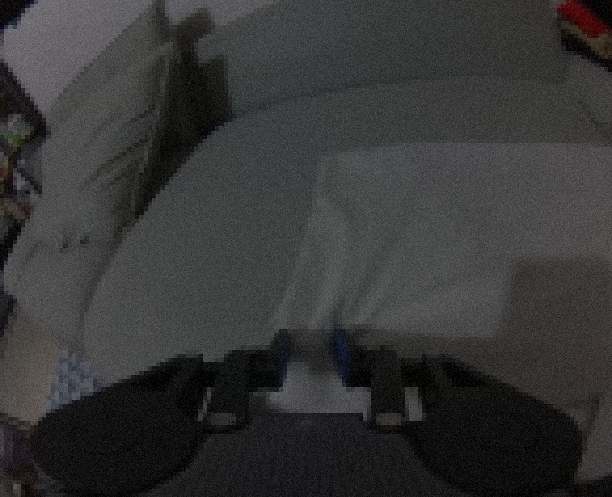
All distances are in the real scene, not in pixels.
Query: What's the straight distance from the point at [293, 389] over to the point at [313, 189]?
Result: 215 millimetres
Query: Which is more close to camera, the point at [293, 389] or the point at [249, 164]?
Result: the point at [293, 389]
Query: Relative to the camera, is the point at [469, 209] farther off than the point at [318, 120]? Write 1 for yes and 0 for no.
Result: 0
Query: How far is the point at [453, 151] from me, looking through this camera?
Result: 264 millimetres
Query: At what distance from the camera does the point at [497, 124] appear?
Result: 272 millimetres
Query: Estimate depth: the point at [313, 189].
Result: 304 millimetres
